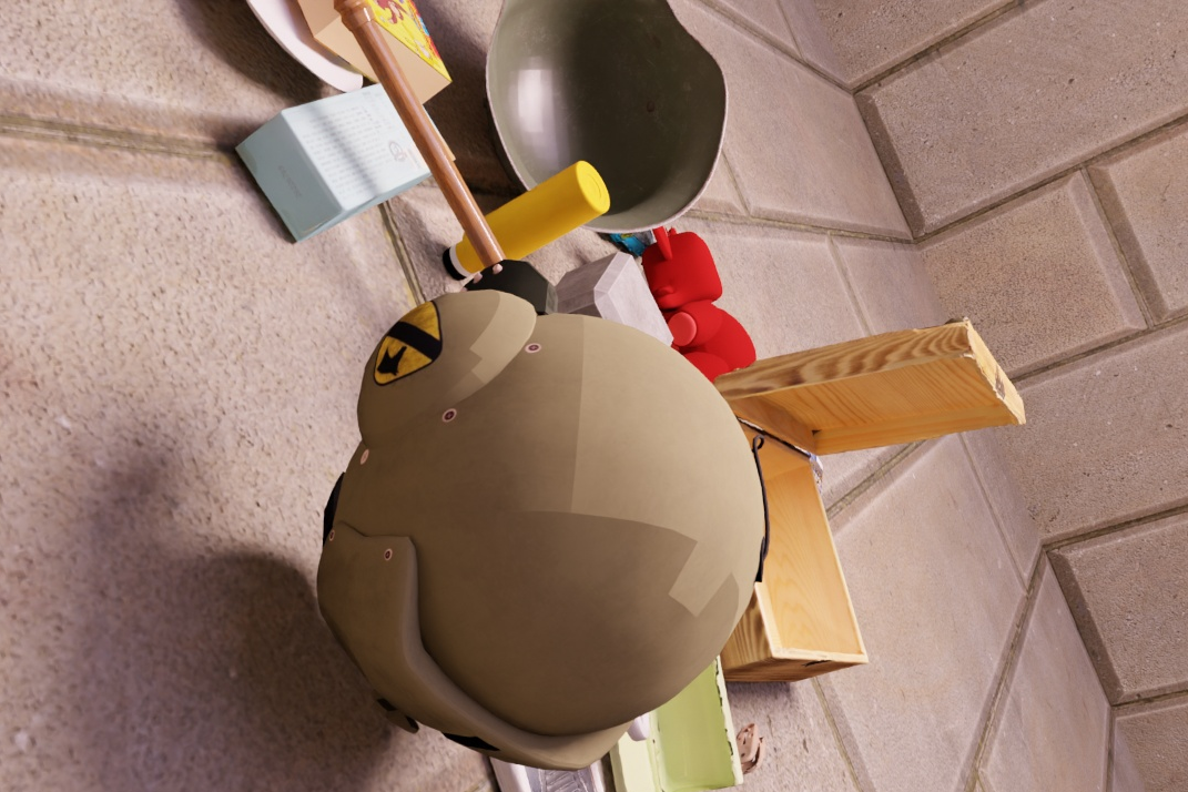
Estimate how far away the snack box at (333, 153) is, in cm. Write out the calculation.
Opposite edges: (260, 190), (401, 119)
Physical span ~ 11.5 cm
Span in pixels = sqrt((401 - 260)**2 + (190 - 119)**2) = 158 px
Focal length ~ 1020 px
Distance from the camera = focal length * physical span / span in pixels = 1020 * 11.5 / 158 = 74.2 cm
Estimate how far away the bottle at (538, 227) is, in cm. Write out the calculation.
Opposite edges: (446, 269), (604, 181)
Physical span ~ 14.3 cm
Span in pixels = sqrt((604 - 446)**2 + (269 - 181)**2) = 181 px
Distance from the camera = focal length * physical span / span in pixels = 1020 * 14.3 / 181 = 80.6 cm
